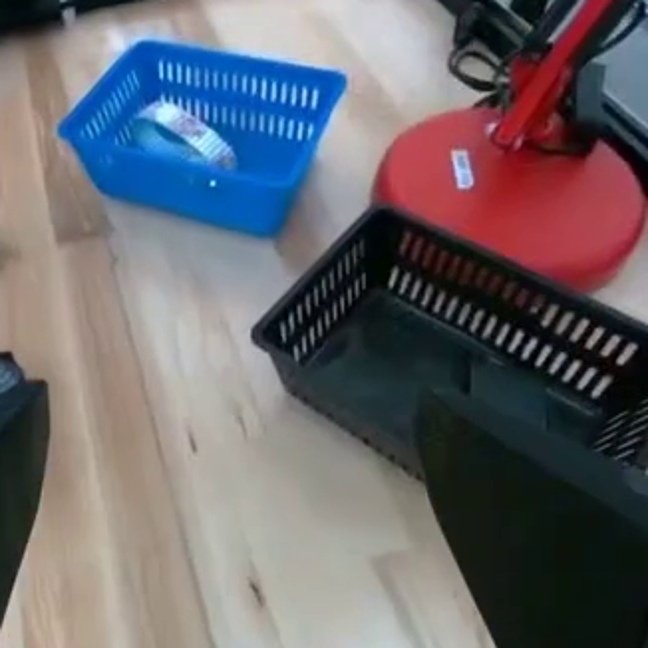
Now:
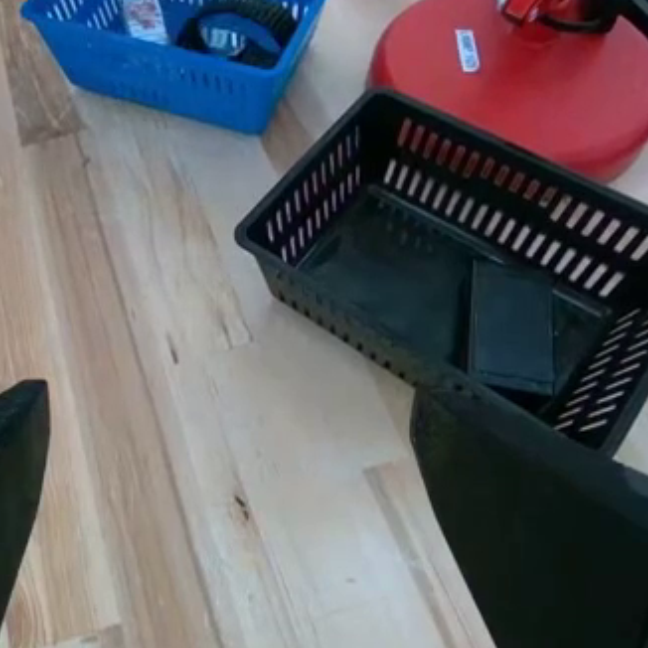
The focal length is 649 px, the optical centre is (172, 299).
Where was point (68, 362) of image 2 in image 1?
[94, 447]
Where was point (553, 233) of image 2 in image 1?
[544, 338]
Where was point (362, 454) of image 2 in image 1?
[370, 543]
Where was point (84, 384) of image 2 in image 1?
[108, 469]
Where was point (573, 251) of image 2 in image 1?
[564, 355]
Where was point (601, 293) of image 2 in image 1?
[592, 394]
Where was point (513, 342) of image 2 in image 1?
hidden
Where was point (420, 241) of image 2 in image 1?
[422, 342]
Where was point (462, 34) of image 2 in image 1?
[457, 154]
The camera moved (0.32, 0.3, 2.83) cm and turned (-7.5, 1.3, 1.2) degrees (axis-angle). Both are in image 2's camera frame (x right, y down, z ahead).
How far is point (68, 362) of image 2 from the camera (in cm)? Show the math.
Match in image 1: (94, 447)
Lens distortion: small
Without the rotation = (94, 447) rotated by (7.5, -1.3, -1.2) degrees = (83, 362)
Parallax in x = 83 − 68 = 15 px
Pixels from centre = 83 − 172 = -89 px
Depth = (focal length × move right − pixels from centre × move ahead) ÷ parallax = (649 × 0.32 − (-89) × 2.83) ÷ 15 = (207.68 − (-251.87)) ÷ 15 = 459.55 ÷ 15 = 30.6 cm
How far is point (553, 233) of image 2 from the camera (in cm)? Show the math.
Match in image 1: (544, 338)
Lens distortion: small
Without the rotation = (544, 338) rotated by (7.5, -1.3, -1.2) degrees = (525, 245)
Parallax in x = 525 − 553 = -28 px
Pixels from centre = 525 − 172 = 353 px
Depth = (focal length × move right − pixels from centre × move ahead) ÷ parallax = (649 × 0.32 − 353 × 2.83) ÷ (-28) = (207.68 − 998.99) ÷ (-28) = -791.31 ÷ (-28) = 28.3 cm
